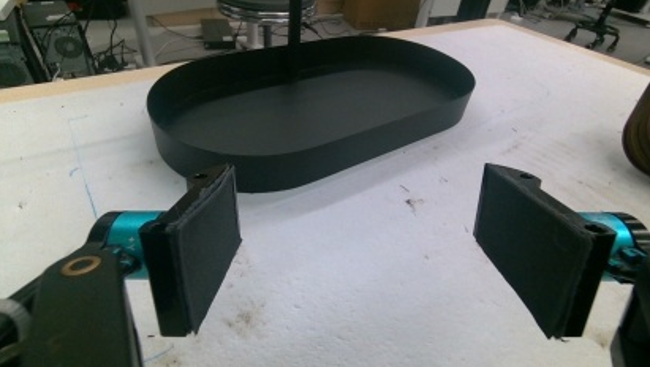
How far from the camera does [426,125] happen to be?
10.90 inches

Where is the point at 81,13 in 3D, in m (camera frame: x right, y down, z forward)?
(-1.432, -1.000, 1.992)

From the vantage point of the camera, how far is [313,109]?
0.305 m

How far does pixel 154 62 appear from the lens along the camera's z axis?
1577 mm

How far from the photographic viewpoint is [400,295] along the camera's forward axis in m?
0.174

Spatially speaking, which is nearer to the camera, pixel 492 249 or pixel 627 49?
pixel 492 249

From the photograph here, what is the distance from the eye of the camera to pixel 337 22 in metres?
2.685

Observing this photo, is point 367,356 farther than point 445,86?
No

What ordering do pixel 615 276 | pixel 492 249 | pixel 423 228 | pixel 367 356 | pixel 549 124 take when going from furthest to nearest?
pixel 549 124 → pixel 423 228 → pixel 367 356 → pixel 492 249 → pixel 615 276

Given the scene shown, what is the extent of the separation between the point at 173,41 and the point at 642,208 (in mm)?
2219

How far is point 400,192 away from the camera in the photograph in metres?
0.233

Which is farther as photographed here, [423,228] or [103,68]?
[103,68]

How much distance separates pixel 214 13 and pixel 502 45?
213.2 centimetres

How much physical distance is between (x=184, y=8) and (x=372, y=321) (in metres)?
1.781

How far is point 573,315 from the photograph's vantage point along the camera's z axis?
0.073 metres

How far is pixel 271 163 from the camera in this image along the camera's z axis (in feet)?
0.680

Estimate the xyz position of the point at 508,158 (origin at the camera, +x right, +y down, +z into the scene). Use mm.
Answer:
(150, -20, 278)

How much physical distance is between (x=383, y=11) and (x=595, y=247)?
286.5 centimetres

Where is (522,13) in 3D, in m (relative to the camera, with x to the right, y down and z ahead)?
(1.974, -1.699, 3.371)

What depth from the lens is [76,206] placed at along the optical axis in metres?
0.198

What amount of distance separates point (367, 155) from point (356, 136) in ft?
0.084

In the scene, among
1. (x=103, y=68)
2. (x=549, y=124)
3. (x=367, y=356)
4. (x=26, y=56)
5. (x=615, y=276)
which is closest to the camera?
(x=615, y=276)

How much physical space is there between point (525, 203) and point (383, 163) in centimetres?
17.3
